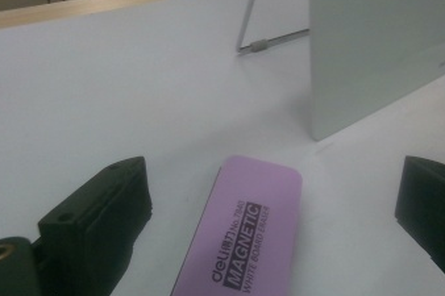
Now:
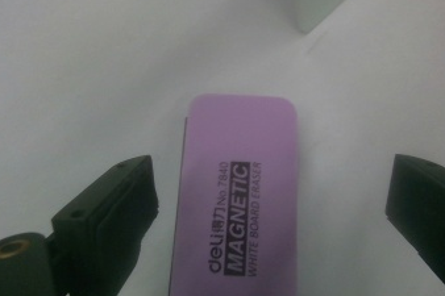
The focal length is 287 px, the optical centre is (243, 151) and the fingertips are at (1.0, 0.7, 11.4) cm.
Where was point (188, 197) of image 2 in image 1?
[208, 219]
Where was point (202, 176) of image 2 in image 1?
[222, 207]
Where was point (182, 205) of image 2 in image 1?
[201, 223]
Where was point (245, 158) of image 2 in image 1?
[258, 201]
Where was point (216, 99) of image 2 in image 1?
[244, 159]
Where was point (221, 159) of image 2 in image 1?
[240, 199]
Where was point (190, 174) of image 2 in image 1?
[213, 204]
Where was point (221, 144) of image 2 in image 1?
[242, 188]
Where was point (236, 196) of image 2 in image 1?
[246, 227]
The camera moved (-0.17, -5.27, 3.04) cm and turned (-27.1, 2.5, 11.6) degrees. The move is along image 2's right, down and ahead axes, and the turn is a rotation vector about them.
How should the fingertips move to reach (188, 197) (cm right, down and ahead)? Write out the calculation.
Same point in image 1: (208, 219)
Lens distortion: small
Without the rotation = (208, 219) rotated by (27.1, -2.5, -11.6) degrees = (196, 89)
Parallax in y = 89 - 197 = -108 px
Pixels from centre = 89 - 151 = -62 px
Depth = (focal length * move down - pixels from centre * move ahead) / parallax = (287 * (-5.27) - (-62) * 3.04) / (-108) = (-1512.49 - (-188.48)) / (-108) = -1324.01 / (-108) = 12.3 cm
Right of the camera = (x - centre x) * depth / focal length = (188 - 243) * 12.3 / 287 = -2.4 cm
Down from the camera = (y - centre y) * depth / focal length = (197 - 151) * 12.3 / 287 = 2.0 cm
From the fingertips = (right, down, depth) - fingertips = (-2.4, 2.0, 12.3) - (1.0, 0.7, 11.4) = (-3.4, 1.3, 0.9) cm
Between the fingers? maybe
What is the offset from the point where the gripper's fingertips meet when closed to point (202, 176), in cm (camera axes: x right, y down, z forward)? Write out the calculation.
Same point in image 1: (222, 207)
Lens distortion: small
Without the rotation = (222, 207) rotated by (27.1, -2.5, -11.6) degrees = (207, 74)
Parallax in y = 74 - 176 = -102 px
Pixels from centre = 74 - 151 = -77 px
Depth = (focal length * move down - pixels from centre * move ahead) / parallax = (287 * (-5.27) - (-77) * 3.04) / (-102) = (-1512.49 - (-234.08)) / (-102) = -1278.41 / (-102) = 12.5 cm
Right of the camera = (x - centre x) * depth / focal length = (202 - 243) * 12.5 / 287 = -1.8 cm
Down from the camera = (y - centre y) * depth / focal length = (176 - 151) * 12.5 / 287 = 1.1 cm
From the fingertips = (right, down, depth) - fingertips = (-1.8, 1.1, 12.5) - (1.0, 0.7, 11.4) = (-2.8, 0.4, 1.1) cm
Between the fingers? maybe
